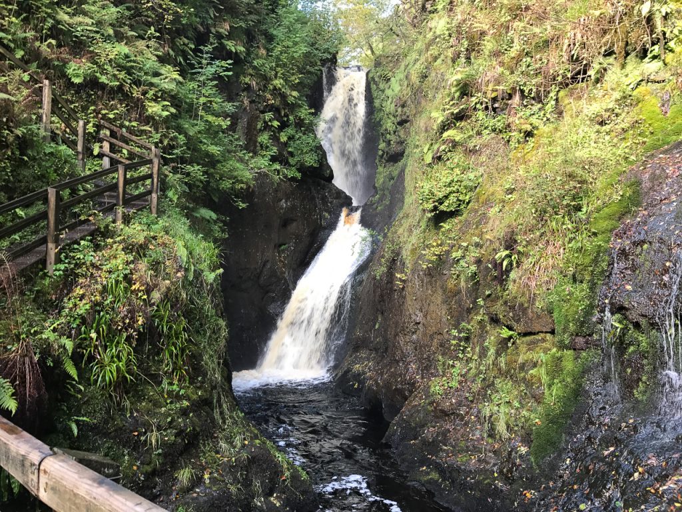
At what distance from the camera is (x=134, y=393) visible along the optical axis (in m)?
6.04

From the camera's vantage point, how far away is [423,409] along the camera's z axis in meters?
8.58

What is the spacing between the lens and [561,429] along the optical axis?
6.21 metres

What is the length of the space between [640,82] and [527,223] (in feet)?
9.55

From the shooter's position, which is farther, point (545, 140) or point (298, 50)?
point (298, 50)

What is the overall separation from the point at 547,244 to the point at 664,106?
8.74 feet

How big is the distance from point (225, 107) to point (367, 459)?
10463 millimetres

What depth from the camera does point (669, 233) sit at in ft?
18.8

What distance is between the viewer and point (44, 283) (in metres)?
5.80

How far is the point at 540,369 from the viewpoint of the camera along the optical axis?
6793 millimetres

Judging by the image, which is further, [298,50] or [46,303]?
[298,50]

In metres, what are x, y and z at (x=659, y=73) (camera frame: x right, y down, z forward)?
(4.95, -2.84, 7.47)

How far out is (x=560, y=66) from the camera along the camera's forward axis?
29.5 feet

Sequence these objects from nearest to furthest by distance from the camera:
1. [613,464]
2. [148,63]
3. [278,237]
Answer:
[613,464], [148,63], [278,237]

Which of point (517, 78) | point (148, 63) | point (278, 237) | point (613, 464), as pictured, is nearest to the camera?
point (613, 464)

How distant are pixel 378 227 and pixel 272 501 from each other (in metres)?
10.9

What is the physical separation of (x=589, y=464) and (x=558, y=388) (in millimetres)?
1061

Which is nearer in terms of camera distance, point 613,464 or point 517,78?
point 613,464

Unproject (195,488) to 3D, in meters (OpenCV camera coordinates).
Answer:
(-1.77, 2.83, 5.84)

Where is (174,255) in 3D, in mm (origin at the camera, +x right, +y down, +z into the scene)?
(-2473, -15, 7137)

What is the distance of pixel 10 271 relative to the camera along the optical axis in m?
5.37

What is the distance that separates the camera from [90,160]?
10.3m

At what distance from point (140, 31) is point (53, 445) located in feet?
37.9
